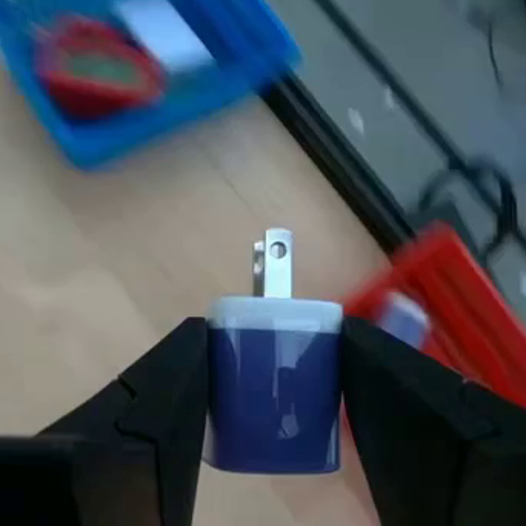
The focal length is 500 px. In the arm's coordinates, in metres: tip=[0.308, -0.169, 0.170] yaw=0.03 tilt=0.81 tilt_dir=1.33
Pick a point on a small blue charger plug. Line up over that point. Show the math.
Small blue charger plug: at (276, 376)
Spot straight below the gripper: (271, 336)
Offset right in the picture ≈ -0.004 m
Offset up in the picture ≈ -0.011 m
Picture right, in the arm's axes = (cos(yaw), sin(yaw)) = (cos(0.03), sin(0.03)) = (1.000, 0.030)
Picture up, in the arm's axes = (-sin(yaw), cos(yaw)) = (-0.030, 1.000)
Move = offset right × picture right + offset up × picture up = -0.004 × (1.000, 0.030) + (-0.011) × (-0.030, 1.000) = (-0.004, -0.011) m
Goal = tip + move = (0.308, -0.169) + (-0.004, -0.011) = (0.304, -0.180) m
Distance to move = √((-0.004)² + (-0.011)²) = 0.012 m
Already lined up (within 0.02 m)? 0.012 < 0.02, so yes
